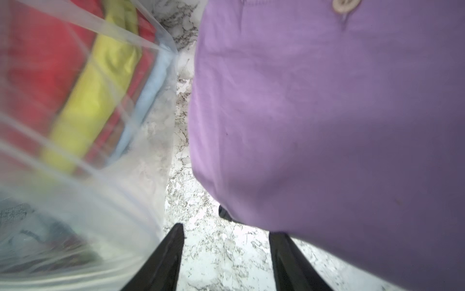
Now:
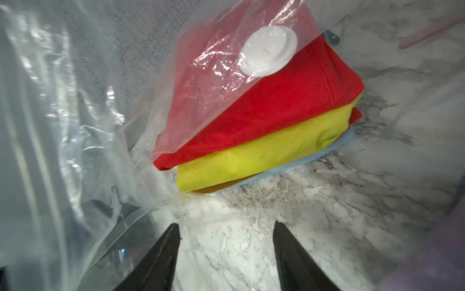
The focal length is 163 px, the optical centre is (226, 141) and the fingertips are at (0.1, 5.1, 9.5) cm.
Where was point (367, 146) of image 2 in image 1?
[190, 54]
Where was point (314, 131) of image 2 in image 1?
[98, 59]
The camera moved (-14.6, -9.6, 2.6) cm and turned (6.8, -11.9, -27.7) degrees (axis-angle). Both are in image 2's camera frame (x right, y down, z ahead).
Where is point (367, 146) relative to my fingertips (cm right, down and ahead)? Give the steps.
In image 1: (190, 54)
Lens distortion: small
Corrected for the turn = (190, 54) rotated by (-6.8, 11.9, 27.7) degrees = (262, 78)
Parallax in x = 262 - 367 = -105 px
Pixels from centre = 262 - 226 = 36 px
Depth = (focal length * move right - pixels from centre * move ahead) / parallax = (163 * (-14.6) - 36 * 2.6) / (-105) = (-2379.8 - 93.6) / (-105) = -2473.4 / (-105) = 23.6 cm
Right of the camera = (x - centre x) * depth / focal length = (367 - 226) * 23.6 / 163 = 20.4 cm
Down from the camera = (y - centre y) * depth / focal length = (146 - 141) * 23.6 / 163 = 0.7 cm
Offset = (right, down, depth) - fingertips = (20.4, 0.7, 23.6) - (0.1, 5.1, 9.5) = (20.3, -4.4, 14.1) cm
If I closed now, would that point be between the fingertips? no
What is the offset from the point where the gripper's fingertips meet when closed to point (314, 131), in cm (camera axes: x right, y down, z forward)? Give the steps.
In image 1: (98, 59)
Lens distortion: small
Corrected for the turn = (98, 59) rotated by (-6.8, 11.9, 27.7) degrees = (189, 54)
Parallax in x = 189 - 314 = -125 px
Pixels from centre = 189 - 226 = -37 px
Depth = (focal length * move right - pixels from centre * move ahead) / parallax = (163 * (-14.6) - (-37) * 2.6) / (-125) = (-2379.8 - (-96.2)) / (-125) = -2283.6 / (-125) = 18.3 cm
Right of the camera = (x - centre x) * depth / focal length = (314 - 226) * 18.3 / 163 = 9.9 cm
Down from the camera = (y - centre y) * depth / focal length = (131 - 141) * 18.3 / 163 = -1.1 cm
Offset = (right, down, depth) - fingertips = (9.9, -1.1, 18.3) - (0.1, 5.1, 9.5) = (9.8, -6.2, 8.8) cm
If I closed now, would that point be between the fingertips? no
